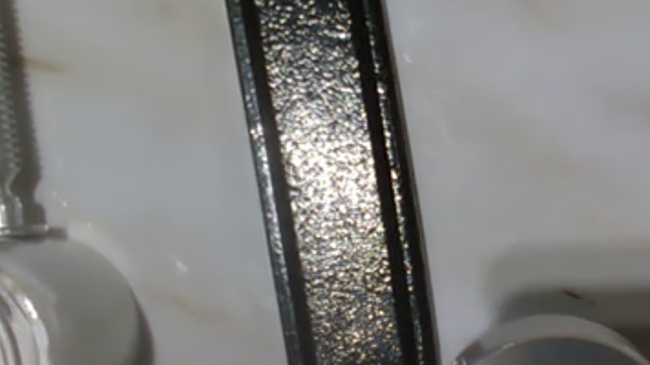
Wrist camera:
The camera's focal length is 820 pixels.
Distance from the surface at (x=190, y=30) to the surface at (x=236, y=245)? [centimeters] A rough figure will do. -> 7 centimeters
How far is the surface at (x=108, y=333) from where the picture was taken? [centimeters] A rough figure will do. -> 25 centimeters
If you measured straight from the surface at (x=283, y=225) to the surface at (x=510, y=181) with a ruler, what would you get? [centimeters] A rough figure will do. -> 7 centimeters
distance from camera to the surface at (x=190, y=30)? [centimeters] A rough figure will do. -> 28 centimeters
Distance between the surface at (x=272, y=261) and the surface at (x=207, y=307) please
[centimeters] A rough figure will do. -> 3 centimeters
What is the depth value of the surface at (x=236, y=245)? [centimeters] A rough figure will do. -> 27 centimeters
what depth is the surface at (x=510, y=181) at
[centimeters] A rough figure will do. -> 26 centimeters
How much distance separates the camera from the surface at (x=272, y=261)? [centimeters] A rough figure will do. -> 26 centimeters
